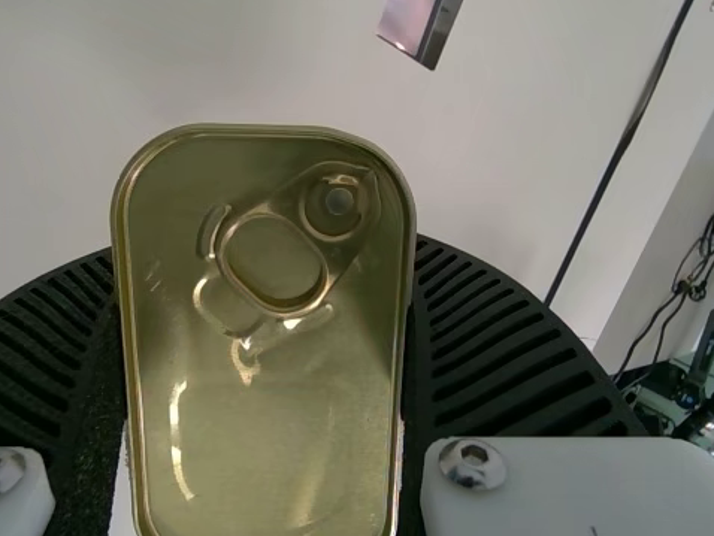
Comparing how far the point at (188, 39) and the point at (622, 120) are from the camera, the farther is the point at (622, 120).
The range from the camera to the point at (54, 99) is 19.4 cm.
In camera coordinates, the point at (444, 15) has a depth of 33.1 cm.
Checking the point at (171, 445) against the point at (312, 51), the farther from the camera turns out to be the point at (312, 51).
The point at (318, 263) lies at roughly 10.7 cm from the camera.
